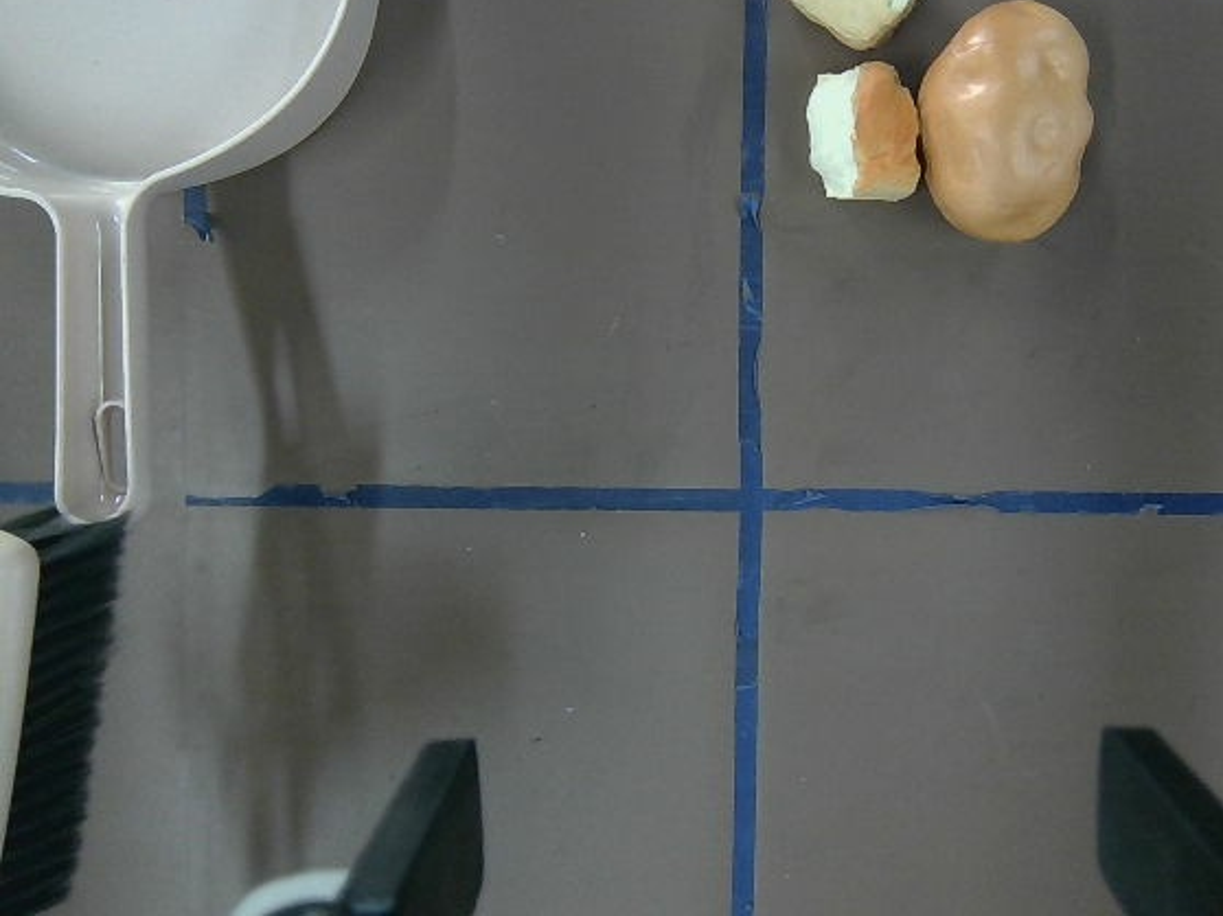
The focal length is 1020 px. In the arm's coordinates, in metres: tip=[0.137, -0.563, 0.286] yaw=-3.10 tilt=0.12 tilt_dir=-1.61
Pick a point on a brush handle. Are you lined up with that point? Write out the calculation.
Brush handle: pixel (16, 555)
Where the gripper would land: (729, 526)
Gap right in the picture ≈ -0.239 m
Gap up in the picture ≈ 0.009 m (measured parallel to the ground, though from here the point appears below the landing spot)
Picture right, in the arm's axes = (cos(yaw), sin(yaw)) = (cos(-3.10), sin(-3.10)) = (-0.999, -0.042)
Picture up, in the arm's axes = (-sin(yaw), cos(yaw)) = (0.042, -0.999)
Move = gap right × picture right + gap up × picture up = -0.239 × (-0.999, -0.042) + 0.009 × (0.042, -0.999) = (0.239, 0.001) m
Goal = tip + move = (0.137, -0.563) + (0.239, 0.001) = (0.376, -0.562) m
Length of the move = √(0.239² + 0.001²) = 0.239 m
Lined up (within 0.02 m)? 0.239 ≥ 0.02, so no
